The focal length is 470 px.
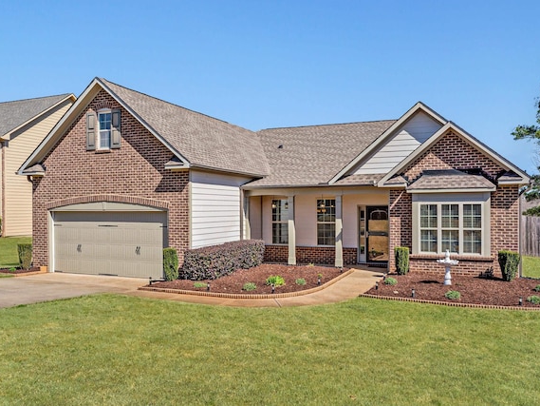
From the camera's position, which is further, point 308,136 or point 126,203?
point 308,136

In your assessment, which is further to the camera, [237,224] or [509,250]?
[237,224]

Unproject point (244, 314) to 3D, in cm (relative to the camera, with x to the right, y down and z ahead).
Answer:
(-57, 248, 1043)

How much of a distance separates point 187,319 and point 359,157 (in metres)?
9.71

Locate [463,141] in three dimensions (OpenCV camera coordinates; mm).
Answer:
(6333, -2018, 15386)

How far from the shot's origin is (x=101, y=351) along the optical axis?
7.77 m

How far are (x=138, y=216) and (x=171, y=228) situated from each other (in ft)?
5.33

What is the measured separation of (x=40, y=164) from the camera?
17616mm

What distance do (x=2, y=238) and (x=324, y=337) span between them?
26861 millimetres

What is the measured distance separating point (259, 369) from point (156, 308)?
4.68 m

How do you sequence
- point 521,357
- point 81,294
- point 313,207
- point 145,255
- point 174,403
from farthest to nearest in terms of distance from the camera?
point 313,207, point 145,255, point 81,294, point 521,357, point 174,403

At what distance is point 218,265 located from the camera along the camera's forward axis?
1472 cm

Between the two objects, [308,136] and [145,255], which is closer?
[145,255]

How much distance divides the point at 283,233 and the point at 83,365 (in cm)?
1331

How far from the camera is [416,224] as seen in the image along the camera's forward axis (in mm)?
15288

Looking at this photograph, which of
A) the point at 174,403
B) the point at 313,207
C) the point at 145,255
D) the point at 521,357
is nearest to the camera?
the point at 174,403

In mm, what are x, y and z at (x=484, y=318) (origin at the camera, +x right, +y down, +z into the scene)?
(4637, 2484, 10176)

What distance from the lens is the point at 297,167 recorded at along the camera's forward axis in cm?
2001

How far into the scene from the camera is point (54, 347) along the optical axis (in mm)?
7968

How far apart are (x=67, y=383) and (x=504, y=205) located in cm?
1322

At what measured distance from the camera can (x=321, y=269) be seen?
1675 centimetres

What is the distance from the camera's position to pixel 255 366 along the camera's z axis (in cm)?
712

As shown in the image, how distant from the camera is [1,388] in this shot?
246 inches
